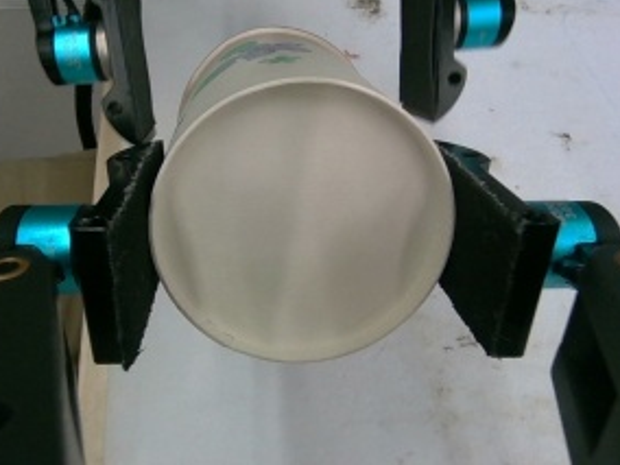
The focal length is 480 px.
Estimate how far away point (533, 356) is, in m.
0.21
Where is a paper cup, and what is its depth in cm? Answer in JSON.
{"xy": [302, 212], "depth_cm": 8.5}
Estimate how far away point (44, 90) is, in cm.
112.0
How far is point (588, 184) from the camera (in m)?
0.26
